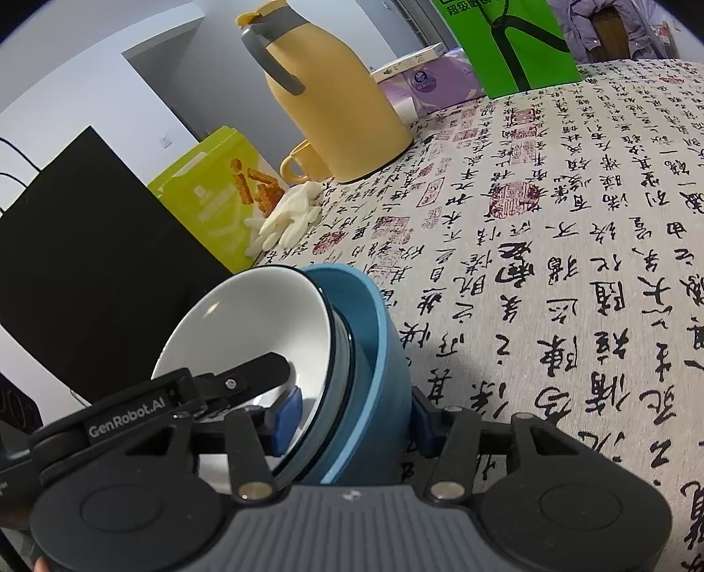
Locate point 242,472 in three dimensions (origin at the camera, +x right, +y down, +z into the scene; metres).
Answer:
(-0.024, 0.033, 0.061)

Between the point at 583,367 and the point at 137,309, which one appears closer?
the point at 583,367

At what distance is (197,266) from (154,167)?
2302 mm

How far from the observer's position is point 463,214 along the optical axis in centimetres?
25.1

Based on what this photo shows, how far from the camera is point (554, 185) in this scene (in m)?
0.21

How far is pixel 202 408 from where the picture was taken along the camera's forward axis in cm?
11.8

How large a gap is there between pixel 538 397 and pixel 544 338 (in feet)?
0.11

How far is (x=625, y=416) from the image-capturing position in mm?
97

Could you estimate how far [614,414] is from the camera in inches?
3.97

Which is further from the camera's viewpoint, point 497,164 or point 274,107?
point 274,107

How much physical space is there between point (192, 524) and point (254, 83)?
3.66m

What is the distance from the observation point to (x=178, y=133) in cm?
207.9

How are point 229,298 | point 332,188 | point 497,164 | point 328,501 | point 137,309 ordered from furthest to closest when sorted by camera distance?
point 332,188 > point 137,309 > point 497,164 > point 229,298 > point 328,501

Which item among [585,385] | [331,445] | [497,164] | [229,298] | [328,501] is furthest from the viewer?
[497,164]

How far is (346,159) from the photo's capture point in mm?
431

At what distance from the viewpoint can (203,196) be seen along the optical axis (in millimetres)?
409

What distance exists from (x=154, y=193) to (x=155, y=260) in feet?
0.31

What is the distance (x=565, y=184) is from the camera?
0.20 metres

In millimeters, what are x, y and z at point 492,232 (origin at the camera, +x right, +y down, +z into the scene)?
(103, -63, 220)

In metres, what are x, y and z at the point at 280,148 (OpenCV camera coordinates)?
(-0.808, -1.888, 3.234)

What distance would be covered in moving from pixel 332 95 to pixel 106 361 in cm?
43.3

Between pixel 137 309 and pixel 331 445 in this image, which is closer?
pixel 331 445

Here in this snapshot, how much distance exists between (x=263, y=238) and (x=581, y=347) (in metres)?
0.42
